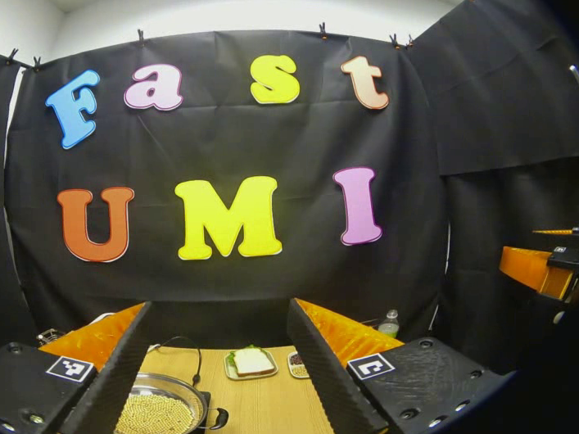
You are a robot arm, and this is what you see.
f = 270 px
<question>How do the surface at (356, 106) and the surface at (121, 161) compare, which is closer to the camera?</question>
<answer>the surface at (121, 161)</answer>
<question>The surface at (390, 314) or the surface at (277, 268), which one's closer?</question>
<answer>the surface at (390, 314)</answer>
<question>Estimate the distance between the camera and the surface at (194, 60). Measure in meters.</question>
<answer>0.759m</answer>
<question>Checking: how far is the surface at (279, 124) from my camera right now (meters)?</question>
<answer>0.840m</answer>
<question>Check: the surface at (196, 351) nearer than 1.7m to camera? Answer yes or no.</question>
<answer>yes</answer>
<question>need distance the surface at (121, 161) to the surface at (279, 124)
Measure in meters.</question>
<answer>0.561m</answer>
